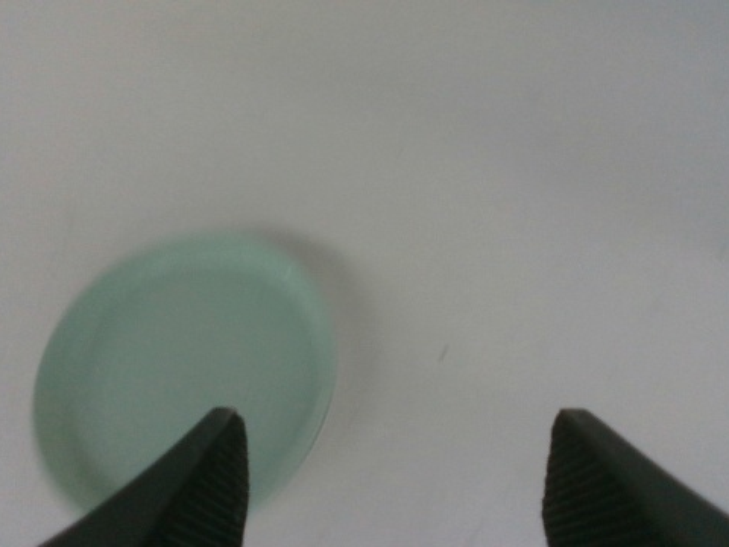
Check: the spot at (x=512, y=435) nearer than 20 cm to camera? Return a boolean. -> false
Looking at this photo, what's the depth of the spot at (x=682, y=427) in centimetres? -> Its depth is about 39.4 cm.
What is the distance between the camera and the spot at (x=725, y=173) in centimetres? -> That's 46.6 cm.
Which one's further back, the spot at (x=125, y=234) or the spot at (x=120, y=412)? -> The spot at (x=125, y=234), it's more distant.
depth of the spot at (x=324, y=514)
Report lengths in centimetres. -> Depth: 39.5 cm.
depth of the spot at (x=281, y=342)
Report lengths in centimetres. -> Its depth is about 43.9 cm.
